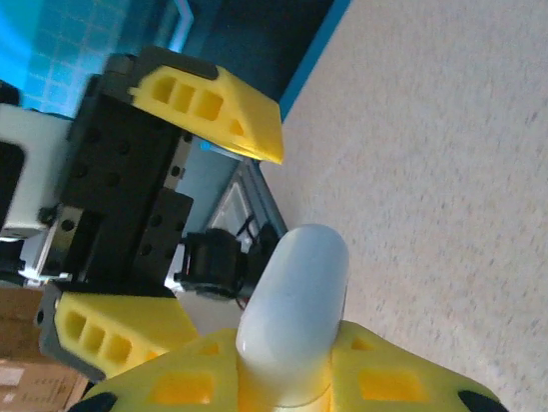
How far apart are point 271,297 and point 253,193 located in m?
0.65

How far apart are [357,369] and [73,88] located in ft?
2.36

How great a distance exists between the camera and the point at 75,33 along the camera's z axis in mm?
608

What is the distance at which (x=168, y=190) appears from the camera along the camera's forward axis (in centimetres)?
20.2

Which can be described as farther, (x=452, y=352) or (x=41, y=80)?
(x=41, y=80)

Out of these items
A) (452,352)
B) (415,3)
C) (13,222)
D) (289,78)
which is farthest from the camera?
(289,78)

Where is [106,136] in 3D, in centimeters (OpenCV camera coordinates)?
(-7.5, -3.1, 17.4)

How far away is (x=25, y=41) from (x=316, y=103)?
1.508 feet

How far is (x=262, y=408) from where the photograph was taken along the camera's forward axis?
79 mm

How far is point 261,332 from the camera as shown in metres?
0.08

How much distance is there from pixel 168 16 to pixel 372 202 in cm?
45.1

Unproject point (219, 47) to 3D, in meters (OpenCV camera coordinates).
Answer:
(-0.095, -0.275, 0.676)

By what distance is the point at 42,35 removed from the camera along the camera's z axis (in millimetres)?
598

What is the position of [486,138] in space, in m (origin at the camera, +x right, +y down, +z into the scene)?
(0.192, -0.061, 0.347)

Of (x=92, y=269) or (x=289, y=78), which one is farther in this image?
(x=289, y=78)

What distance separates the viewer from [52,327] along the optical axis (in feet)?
0.52

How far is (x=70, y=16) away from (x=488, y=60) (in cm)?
58.3

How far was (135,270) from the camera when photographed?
196 mm

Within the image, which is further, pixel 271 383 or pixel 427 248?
pixel 427 248

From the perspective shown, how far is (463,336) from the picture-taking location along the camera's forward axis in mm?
319

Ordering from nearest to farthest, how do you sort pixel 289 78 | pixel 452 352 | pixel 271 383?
pixel 271 383, pixel 452 352, pixel 289 78

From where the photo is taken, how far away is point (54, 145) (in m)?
0.17

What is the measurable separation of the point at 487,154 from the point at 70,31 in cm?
61.3
